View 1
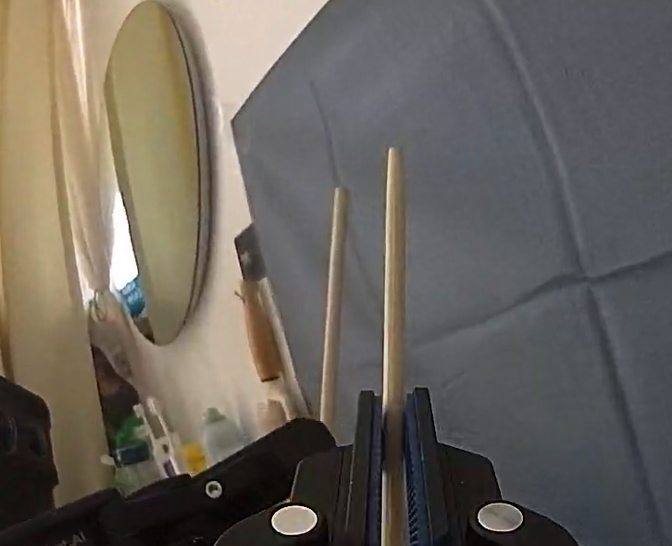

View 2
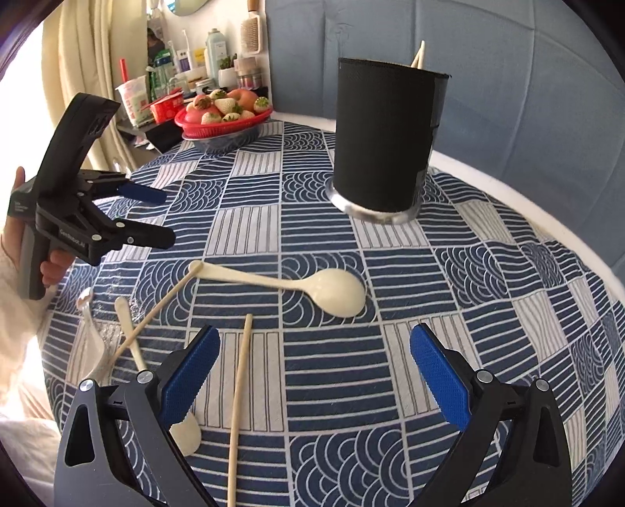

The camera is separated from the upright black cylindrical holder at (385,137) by 180 millimetres.
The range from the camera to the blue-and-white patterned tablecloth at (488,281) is 188 millimetres.
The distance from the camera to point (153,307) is 174 millimetres.
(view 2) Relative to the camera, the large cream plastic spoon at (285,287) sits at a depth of 184 millimetres.
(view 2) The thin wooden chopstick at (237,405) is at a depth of 128 millimetres.
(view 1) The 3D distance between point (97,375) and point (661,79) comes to 1139 millimetres.
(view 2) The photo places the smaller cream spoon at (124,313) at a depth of 164 millimetres.
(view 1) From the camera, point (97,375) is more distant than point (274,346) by 484 millimetres.
